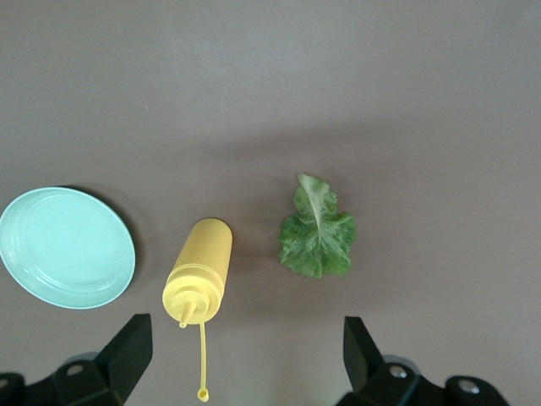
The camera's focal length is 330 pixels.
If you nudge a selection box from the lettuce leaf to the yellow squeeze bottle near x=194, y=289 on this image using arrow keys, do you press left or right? left
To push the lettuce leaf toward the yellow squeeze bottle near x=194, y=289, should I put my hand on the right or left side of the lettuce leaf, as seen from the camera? right
